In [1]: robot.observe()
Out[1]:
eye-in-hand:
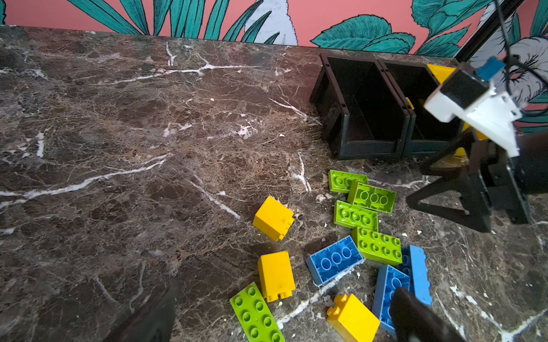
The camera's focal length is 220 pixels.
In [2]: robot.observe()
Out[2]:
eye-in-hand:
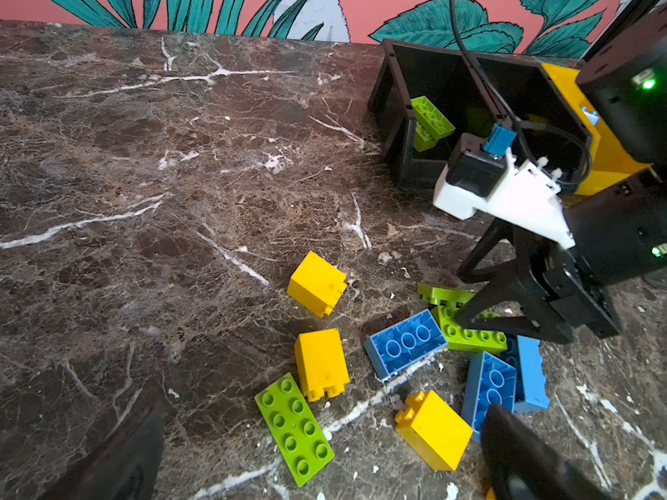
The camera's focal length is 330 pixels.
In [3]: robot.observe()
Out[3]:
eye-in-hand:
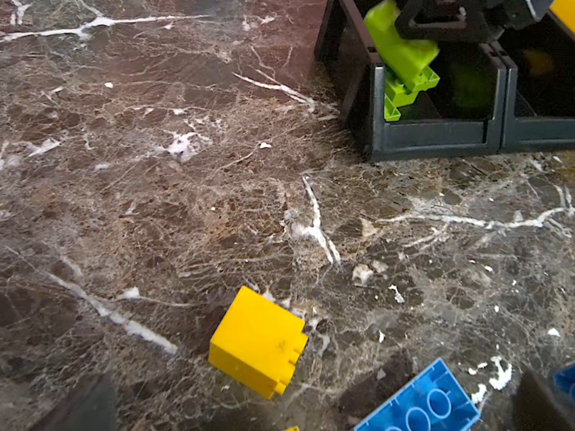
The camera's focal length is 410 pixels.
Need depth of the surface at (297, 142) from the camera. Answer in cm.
33.6
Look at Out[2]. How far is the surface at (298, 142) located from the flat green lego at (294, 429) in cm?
29.1
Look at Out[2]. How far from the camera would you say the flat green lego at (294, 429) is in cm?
24.1
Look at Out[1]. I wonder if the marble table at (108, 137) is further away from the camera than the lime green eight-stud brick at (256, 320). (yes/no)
Yes
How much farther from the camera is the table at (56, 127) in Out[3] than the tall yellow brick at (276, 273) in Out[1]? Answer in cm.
6.4
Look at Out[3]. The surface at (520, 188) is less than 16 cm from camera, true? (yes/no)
No
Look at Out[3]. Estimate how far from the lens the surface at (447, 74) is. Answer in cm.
36.6
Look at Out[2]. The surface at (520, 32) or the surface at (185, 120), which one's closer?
surface at (185, 120)
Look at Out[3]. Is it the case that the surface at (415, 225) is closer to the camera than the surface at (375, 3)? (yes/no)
Yes
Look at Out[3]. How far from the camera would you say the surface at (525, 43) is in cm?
41.3
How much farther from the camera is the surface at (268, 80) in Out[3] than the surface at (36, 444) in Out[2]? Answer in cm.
16.1
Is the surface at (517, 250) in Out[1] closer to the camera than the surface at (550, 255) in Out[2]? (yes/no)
No
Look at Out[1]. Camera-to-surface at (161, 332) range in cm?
8.5
